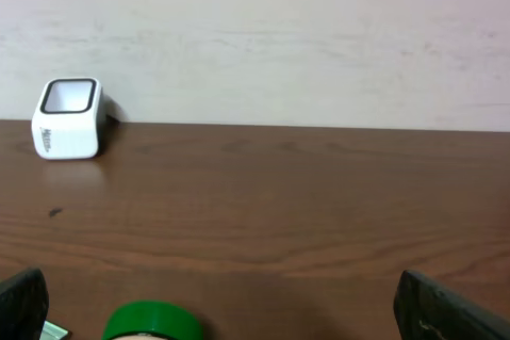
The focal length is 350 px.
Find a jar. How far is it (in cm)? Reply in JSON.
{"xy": [152, 339], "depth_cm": 19.4}
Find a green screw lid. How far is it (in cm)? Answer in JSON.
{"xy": [154, 318], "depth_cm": 20.5}
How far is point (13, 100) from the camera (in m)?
0.619
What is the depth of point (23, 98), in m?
0.617
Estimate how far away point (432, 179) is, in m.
0.472
